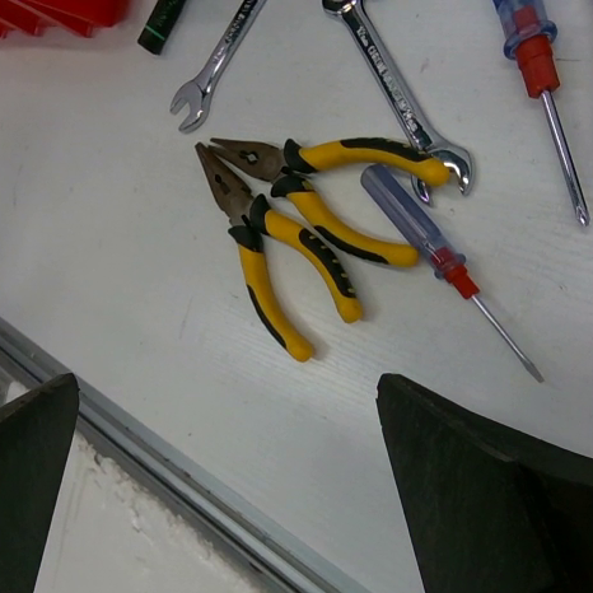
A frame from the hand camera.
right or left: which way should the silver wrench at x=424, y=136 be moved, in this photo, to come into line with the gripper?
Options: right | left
left

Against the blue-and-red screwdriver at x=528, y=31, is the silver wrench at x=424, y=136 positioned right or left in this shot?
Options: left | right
left

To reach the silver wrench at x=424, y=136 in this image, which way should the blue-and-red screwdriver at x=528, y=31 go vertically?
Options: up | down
down

